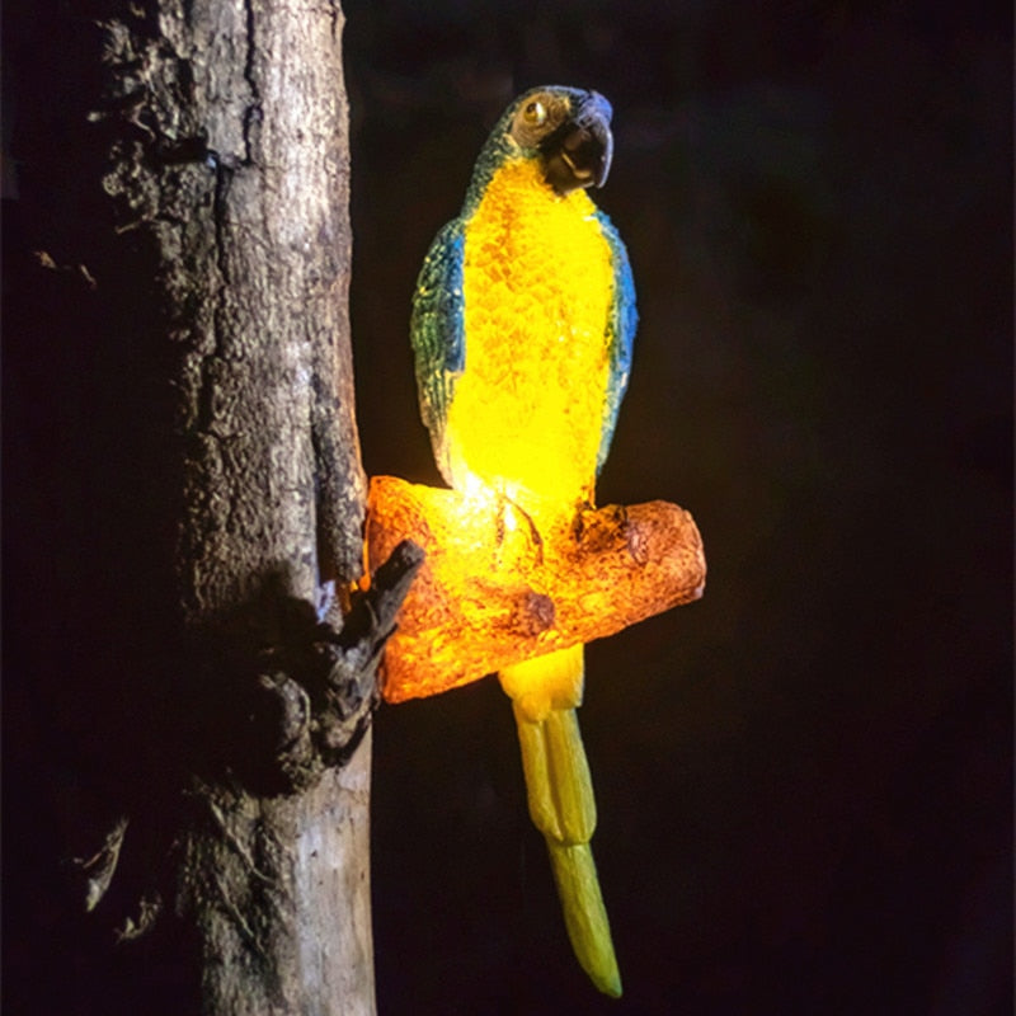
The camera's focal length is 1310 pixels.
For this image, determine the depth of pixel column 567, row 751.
about 57.6 cm

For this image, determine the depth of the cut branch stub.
about 50.8 cm

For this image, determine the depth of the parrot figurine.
about 56.5 cm

